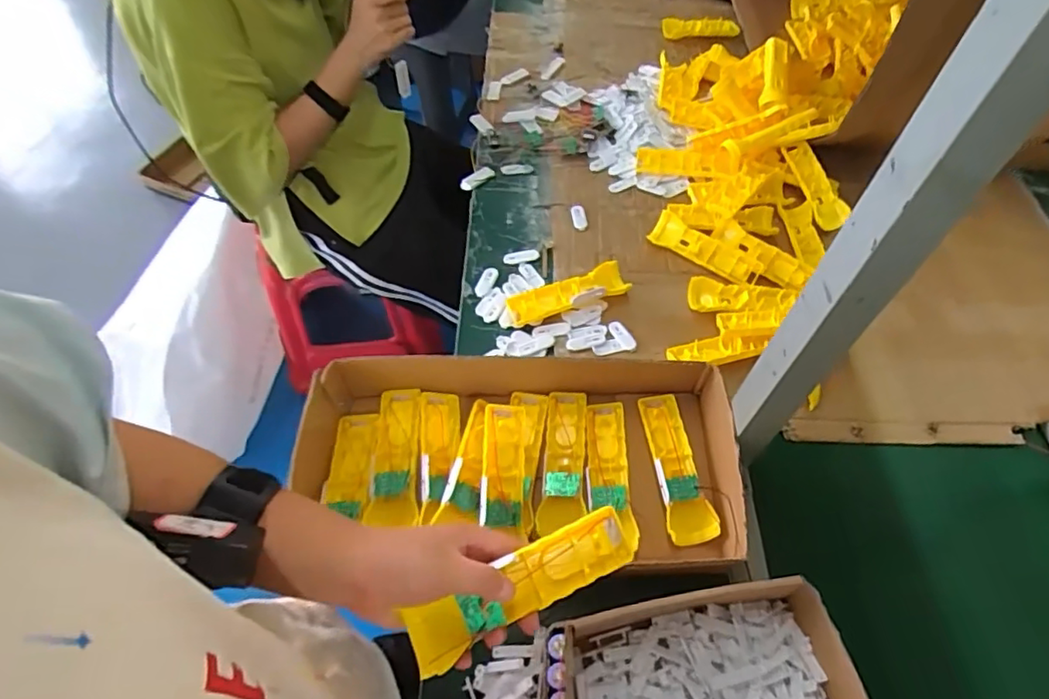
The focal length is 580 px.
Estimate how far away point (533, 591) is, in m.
0.392
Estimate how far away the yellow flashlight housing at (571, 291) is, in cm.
77.5
